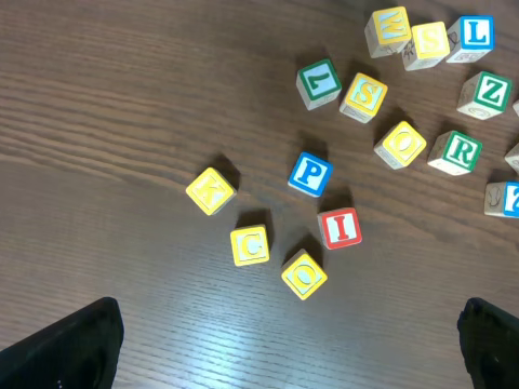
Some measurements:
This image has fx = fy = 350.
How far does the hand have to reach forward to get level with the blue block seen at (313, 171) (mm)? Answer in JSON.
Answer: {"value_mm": 207}
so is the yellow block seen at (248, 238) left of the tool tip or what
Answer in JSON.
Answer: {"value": true}
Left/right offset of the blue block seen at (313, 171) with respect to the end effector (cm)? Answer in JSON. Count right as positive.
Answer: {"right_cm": 2.2}
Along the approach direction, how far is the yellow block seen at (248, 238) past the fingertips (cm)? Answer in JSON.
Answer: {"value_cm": 17.9}
